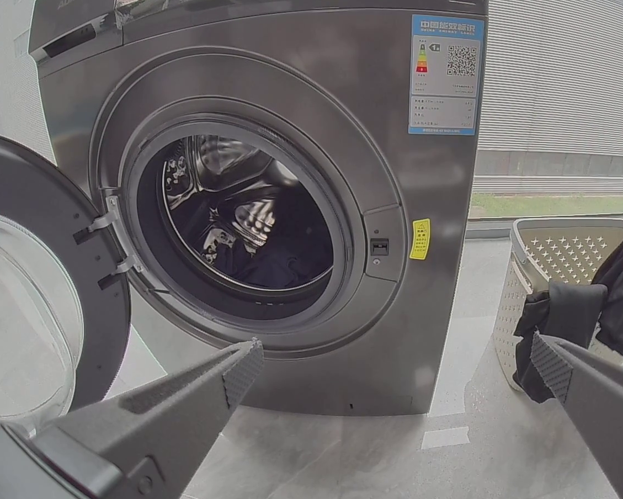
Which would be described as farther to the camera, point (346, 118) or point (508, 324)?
point (508, 324)

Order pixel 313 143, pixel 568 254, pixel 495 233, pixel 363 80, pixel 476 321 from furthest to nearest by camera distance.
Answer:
pixel 495 233 > pixel 476 321 > pixel 568 254 > pixel 313 143 > pixel 363 80

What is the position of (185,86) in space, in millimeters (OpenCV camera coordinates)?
(-144, -164, 274)

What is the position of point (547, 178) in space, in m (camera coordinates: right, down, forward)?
(1.004, -0.282, 0.930)

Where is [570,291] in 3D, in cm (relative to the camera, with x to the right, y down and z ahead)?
(38.9, 8.5, 32.8)

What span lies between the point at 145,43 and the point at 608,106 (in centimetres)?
151.2

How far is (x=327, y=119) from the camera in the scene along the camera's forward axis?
257 mm

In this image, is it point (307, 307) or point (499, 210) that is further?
point (499, 210)

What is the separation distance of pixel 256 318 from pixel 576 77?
1345 millimetres

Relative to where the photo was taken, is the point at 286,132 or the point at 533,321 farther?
the point at 533,321

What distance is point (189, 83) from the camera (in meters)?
0.271

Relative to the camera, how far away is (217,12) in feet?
0.703

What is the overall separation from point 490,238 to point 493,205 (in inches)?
5.88

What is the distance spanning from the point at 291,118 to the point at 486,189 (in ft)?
3.475

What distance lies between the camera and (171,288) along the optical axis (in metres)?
0.460

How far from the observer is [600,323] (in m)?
0.323

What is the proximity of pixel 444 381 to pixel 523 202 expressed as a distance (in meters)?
0.883

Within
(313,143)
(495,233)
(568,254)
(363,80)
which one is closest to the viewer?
(363,80)

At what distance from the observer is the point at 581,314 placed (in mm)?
319

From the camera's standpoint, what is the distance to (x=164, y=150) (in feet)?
1.166

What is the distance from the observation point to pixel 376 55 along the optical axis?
0.208 m

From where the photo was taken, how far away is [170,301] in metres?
0.491

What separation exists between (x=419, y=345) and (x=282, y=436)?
39.7 centimetres
